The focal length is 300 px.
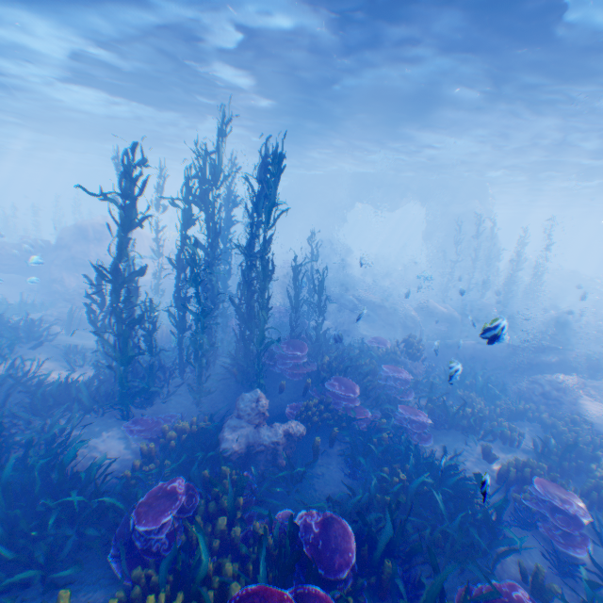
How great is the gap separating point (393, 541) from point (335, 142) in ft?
80.4

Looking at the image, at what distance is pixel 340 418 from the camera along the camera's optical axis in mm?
8883

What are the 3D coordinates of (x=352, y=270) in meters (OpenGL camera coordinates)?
(7.15, 4.27, -42.00)

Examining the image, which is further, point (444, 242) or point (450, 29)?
point (444, 242)

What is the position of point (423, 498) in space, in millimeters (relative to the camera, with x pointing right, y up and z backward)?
(2687, -4348, -6641)

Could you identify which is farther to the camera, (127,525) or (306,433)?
(306,433)

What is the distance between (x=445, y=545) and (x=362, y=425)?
3581 millimetres

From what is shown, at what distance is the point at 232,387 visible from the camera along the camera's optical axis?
32.5 ft

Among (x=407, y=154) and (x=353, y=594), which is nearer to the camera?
(x=353, y=594)

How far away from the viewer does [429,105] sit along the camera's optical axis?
610 inches

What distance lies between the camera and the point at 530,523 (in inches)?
258

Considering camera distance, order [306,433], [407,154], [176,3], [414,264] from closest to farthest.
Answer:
[306,433], [176,3], [407,154], [414,264]

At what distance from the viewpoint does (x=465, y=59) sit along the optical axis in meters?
11.4

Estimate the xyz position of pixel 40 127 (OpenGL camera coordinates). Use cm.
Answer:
(-2315, 1545, -2680)

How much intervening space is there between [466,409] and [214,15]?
1593 cm

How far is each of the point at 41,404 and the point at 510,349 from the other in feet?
57.1

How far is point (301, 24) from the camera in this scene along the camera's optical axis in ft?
33.9

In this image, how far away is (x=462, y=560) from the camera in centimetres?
526

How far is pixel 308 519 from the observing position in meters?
5.24

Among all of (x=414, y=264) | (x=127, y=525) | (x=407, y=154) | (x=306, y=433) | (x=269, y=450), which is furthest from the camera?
(x=414, y=264)

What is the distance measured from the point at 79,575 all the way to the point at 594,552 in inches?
383

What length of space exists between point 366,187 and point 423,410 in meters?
30.1

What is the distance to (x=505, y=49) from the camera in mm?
10648
